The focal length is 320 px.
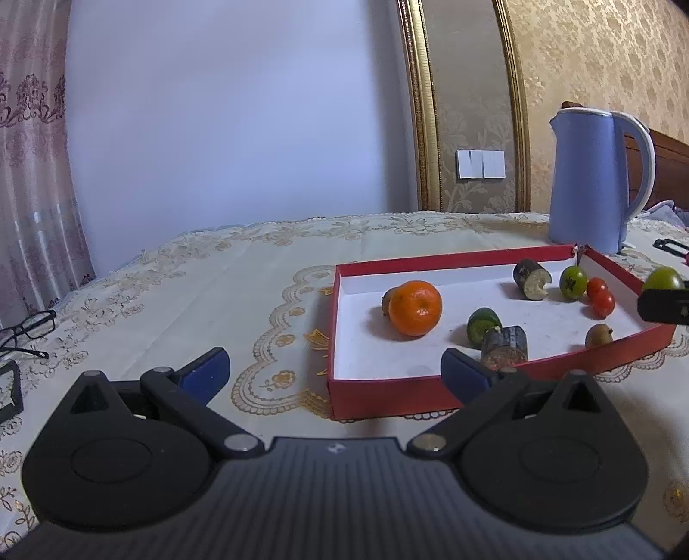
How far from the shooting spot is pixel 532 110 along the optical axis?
88.5 centimetres

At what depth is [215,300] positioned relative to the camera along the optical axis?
1.238 ft

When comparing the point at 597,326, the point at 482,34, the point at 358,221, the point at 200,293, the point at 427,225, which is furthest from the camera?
the point at 482,34

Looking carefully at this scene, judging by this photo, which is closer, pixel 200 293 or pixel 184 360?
pixel 184 360

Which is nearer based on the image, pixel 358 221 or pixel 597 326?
pixel 597 326

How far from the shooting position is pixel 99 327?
1.072 feet

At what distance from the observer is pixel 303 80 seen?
87.4 cm

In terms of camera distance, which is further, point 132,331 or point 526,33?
point 526,33

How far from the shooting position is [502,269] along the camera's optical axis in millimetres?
342

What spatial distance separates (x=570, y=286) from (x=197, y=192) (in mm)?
1026

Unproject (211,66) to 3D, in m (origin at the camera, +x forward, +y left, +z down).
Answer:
(0.827, 0.402, -0.667)

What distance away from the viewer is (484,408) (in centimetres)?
7.1

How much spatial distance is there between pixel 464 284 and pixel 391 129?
2.520 ft

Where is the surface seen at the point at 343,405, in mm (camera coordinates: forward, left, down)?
(183, -5, 80)

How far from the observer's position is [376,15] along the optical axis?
798mm

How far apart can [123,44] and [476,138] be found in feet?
4.207

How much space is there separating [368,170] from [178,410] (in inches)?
39.27

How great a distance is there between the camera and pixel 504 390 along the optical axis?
3.12 inches

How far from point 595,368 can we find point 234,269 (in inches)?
18.47

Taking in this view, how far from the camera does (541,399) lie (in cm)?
7.4

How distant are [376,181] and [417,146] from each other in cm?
18.6

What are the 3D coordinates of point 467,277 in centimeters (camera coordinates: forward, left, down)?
(34.5, -14.9, 0.5)

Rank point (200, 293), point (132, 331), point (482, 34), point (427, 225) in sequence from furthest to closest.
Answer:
point (482, 34), point (427, 225), point (200, 293), point (132, 331)
